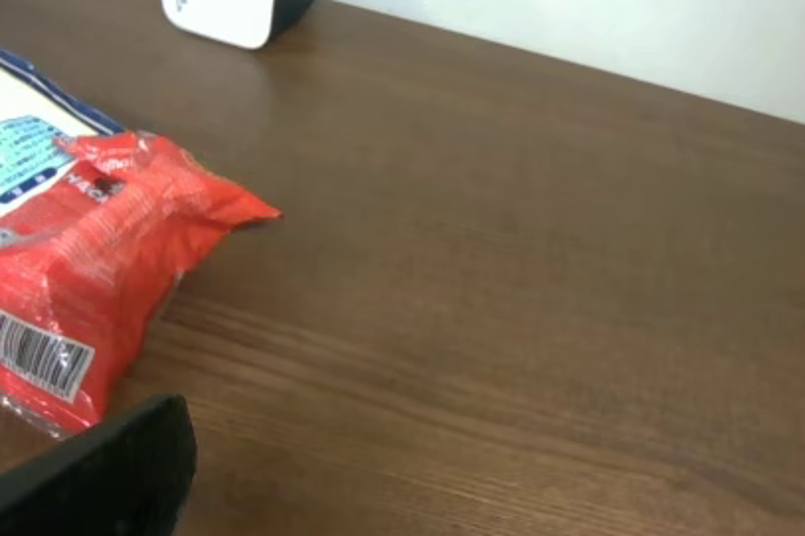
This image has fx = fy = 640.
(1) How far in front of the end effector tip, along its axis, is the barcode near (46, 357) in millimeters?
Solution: 110 mm.
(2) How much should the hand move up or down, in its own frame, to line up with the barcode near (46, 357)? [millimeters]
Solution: Down: 76 mm.
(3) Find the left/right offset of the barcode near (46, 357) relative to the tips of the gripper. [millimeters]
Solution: Left: 163 mm.
